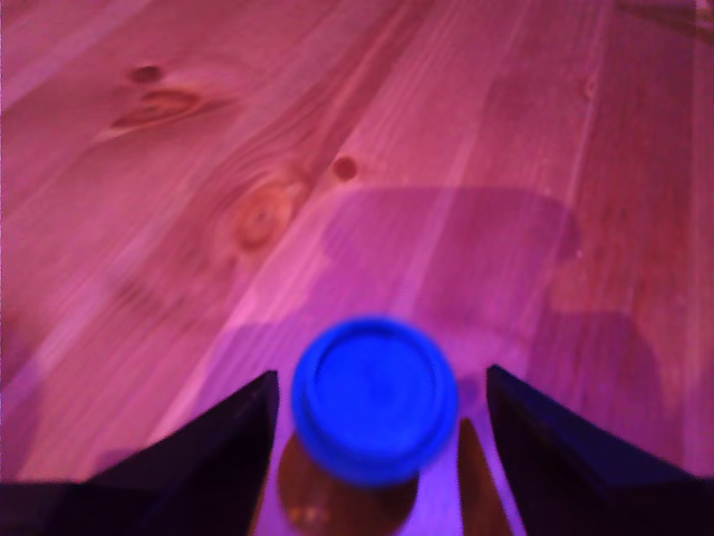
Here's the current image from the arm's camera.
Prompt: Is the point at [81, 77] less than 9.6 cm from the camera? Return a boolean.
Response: false

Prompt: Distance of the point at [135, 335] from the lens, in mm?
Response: 156 mm

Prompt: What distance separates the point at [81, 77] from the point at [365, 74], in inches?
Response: 5.1 in

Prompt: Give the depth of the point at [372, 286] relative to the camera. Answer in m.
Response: 0.171 m

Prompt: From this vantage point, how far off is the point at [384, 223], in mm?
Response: 188 mm

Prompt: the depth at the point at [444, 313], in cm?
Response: 16.6 cm

